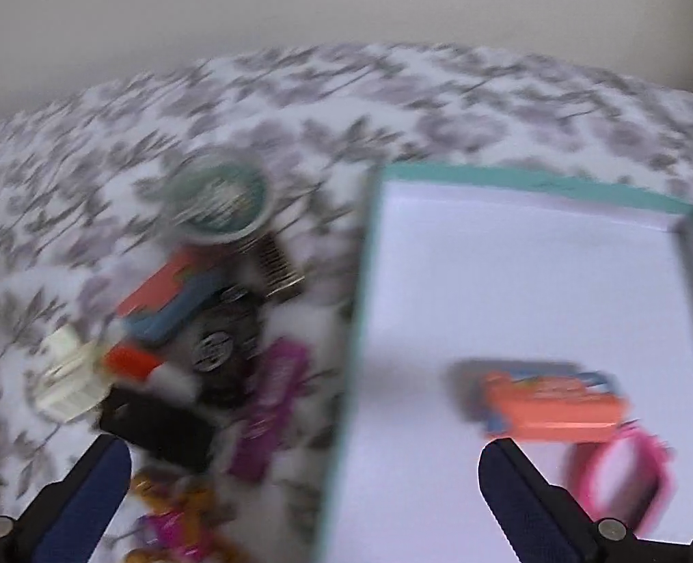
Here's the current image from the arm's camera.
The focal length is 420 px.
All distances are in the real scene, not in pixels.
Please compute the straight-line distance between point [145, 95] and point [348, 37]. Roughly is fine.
243 mm

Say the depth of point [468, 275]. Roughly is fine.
238 mm

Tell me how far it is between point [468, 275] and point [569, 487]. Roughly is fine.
130 mm

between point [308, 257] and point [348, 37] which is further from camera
point [348, 37]

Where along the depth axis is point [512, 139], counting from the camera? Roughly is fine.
298 mm

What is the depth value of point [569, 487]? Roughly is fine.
168 mm

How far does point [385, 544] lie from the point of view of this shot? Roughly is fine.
168 mm

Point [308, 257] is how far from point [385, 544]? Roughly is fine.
172 mm

